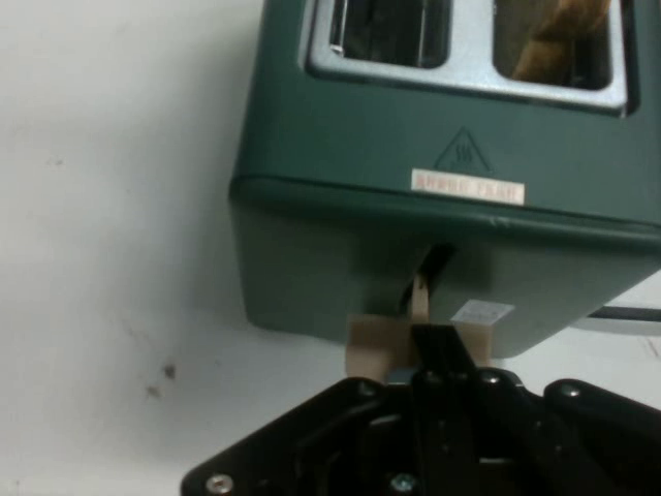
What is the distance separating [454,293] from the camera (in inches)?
8.72

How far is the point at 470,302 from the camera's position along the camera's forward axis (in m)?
0.229

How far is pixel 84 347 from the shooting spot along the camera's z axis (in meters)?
0.310

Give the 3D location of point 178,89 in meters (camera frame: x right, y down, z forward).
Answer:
(-0.089, -0.092, 0.366)

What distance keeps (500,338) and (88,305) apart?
202 millimetres

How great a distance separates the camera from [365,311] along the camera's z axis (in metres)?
0.258

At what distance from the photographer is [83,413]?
0.299m

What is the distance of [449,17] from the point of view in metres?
0.194

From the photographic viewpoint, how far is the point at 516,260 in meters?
0.186

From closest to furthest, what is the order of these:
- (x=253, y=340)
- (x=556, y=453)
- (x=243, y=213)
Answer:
(x=556, y=453), (x=243, y=213), (x=253, y=340)

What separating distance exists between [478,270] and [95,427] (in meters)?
0.203

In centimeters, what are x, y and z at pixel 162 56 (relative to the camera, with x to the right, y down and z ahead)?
(-10.0, -11.3, 37.3)

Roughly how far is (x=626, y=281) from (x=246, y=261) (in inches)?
4.86

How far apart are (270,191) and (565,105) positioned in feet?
0.297

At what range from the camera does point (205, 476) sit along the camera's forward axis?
10.5cm

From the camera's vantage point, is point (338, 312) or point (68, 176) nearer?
point (338, 312)

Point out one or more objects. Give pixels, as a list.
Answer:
- pale wooden lever (384, 350)

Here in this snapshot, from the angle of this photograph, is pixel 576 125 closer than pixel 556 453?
No
